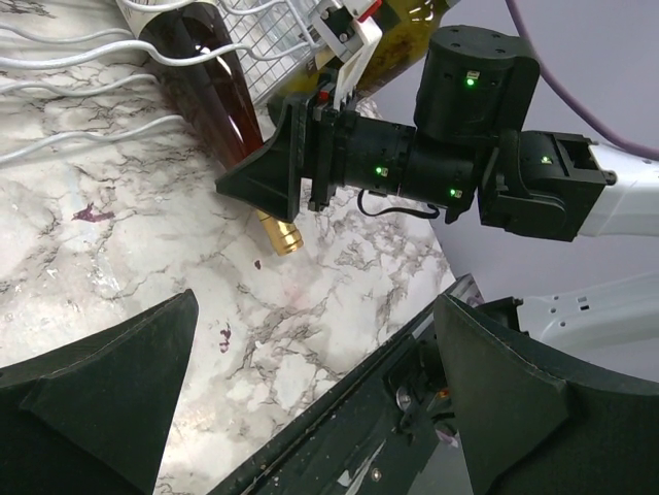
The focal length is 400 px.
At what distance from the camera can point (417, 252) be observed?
2.195ft

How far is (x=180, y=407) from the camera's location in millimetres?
280

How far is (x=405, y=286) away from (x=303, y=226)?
21.0 cm

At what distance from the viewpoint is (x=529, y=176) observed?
0.261 meters

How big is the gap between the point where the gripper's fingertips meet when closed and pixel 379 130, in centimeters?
19.0

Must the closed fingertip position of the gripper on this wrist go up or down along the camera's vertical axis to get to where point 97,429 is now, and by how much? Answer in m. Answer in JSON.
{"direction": "down", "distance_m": 0.019}

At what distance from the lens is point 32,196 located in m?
0.257

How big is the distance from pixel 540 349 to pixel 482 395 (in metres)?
0.020

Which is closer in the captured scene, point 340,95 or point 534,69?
point 534,69

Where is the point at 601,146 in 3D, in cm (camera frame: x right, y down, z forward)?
(19.5, -7.6, 28.9)

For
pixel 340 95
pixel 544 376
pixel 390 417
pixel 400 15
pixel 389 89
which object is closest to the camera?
pixel 544 376

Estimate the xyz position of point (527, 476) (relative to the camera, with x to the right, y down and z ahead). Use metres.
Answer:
(0.039, 0.045, 0.080)

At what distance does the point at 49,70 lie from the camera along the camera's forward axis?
29.6cm

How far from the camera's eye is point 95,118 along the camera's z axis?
31.0 centimetres

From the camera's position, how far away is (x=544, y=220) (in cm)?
27.0

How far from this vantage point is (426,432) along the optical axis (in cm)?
49.1

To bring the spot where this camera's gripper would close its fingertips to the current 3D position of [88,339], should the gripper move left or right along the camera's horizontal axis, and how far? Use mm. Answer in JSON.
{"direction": "left", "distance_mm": 54}

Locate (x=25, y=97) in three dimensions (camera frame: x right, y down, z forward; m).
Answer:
(-0.212, -0.107, 0.276)

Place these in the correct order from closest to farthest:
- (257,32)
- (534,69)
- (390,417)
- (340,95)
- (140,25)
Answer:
(534,69) → (340,95) → (140,25) → (390,417) → (257,32)

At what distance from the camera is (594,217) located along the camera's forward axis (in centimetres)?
28.6

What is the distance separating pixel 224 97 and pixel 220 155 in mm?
49

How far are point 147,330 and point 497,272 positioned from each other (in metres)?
0.754

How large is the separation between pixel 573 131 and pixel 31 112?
71.1 centimetres

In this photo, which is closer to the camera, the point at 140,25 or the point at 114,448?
the point at 114,448

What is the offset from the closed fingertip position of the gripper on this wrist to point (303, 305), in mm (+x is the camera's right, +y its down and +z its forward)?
(-24, 35, 263)

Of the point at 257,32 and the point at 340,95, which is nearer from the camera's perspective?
the point at 340,95

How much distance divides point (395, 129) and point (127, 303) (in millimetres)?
229
